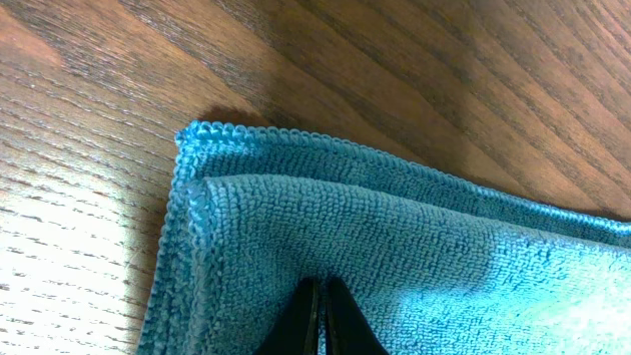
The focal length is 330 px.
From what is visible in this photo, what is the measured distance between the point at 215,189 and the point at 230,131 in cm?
1.6

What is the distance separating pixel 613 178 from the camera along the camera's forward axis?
138 mm

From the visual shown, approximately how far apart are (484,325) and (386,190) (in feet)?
0.21

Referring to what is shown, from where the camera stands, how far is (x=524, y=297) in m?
0.11

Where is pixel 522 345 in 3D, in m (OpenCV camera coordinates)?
(0.080, 0.065, 0.123)

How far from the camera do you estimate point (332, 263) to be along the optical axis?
0.295 feet

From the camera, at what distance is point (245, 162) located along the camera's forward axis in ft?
0.28

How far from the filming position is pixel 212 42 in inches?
3.25

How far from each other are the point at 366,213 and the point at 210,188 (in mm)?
41

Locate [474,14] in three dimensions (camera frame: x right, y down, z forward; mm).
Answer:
(52, -53, 105)

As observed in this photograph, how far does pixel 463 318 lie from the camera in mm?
110

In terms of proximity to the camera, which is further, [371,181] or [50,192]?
[371,181]

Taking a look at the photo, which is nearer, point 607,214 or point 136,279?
point 136,279

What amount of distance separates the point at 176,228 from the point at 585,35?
158 millimetres

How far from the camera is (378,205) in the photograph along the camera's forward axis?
0.296 feet

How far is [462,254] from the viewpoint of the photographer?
0.321ft

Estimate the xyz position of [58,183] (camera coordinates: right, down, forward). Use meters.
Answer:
(-0.060, 0.001, 0.076)

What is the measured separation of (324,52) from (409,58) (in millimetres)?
28

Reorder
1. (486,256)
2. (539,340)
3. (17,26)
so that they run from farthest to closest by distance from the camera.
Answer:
(539,340) > (486,256) > (17,26)

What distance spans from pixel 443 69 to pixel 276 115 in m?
0.06

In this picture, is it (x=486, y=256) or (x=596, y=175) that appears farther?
(x=596, y=175)

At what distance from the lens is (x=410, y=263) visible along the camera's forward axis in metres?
0.10

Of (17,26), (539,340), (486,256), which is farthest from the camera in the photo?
(539,340)
